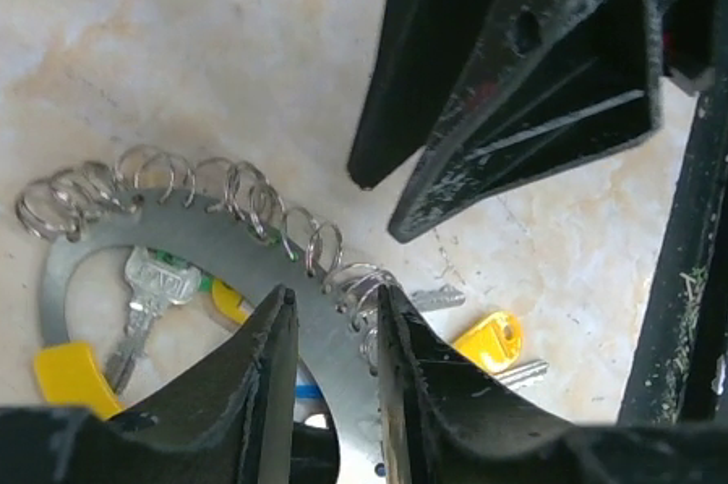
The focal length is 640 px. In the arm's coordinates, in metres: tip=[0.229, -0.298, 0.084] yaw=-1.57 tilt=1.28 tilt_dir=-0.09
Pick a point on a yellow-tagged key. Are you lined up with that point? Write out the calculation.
Yellow-tagged key: at (493, 342)
Going straight down, the gripper lands at: (276, 358)
Error right in the image ≈ 0.083 m
Error up in the image ≈ 0.010 m
Image right, in the arm's axes = (cos(yaw), sin(yaw)) = (cos(-1.57), sin(-1.57)) = (0.001, -1.000)
Image up, in the arm's axes = (-sin(yaw), cos(yaw)) = (1.000, 0.001)
Move = error right × image right + error up × image up = 0.083 × (0.001, -1.000) + 0.010 × (1.000, 0.001) = (0.010, -0.083) m
Target = tip + move = (0.229, -0.298) + (0.010, -0.083) = (0.239, -0.381) m
Length of the move = √(0.010² + (-0.083)²) = 0.084 m
Lined up (within 0.02 m)? 0.084 ≥ 0.02, so no
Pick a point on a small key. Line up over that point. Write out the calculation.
Small key: at (161, 285)
Going straight down, the gripper lands at: (276, 358)
Error right in the image ≈ -0.041 m
Error up in the image ≈ 0.021 m
Image right, in the arm's axes = (cos(yaw), sin(yaw)) = (cos(-1.57), sin(-1.57)) = (0.001, -1.000)
Image up, in the arm's axes = (-sin(yaw), cos(yaw)) = (1.000, 0.001)
Move = error right × image right + error up × image up = -0.041 × (0.001, -1.000) + 0.021 × (1.000, 0.001) = (0.021, 0.041) m
Target = tip + move = (0.229, -0.298) + (0.021, 0.041) = (0.250, -0.257) m
Length of the move = √(0.021² + 0.041²) = 0.046 m
Lined up already (within 0.02 m)? 0.046 ≥ 0.02, so no
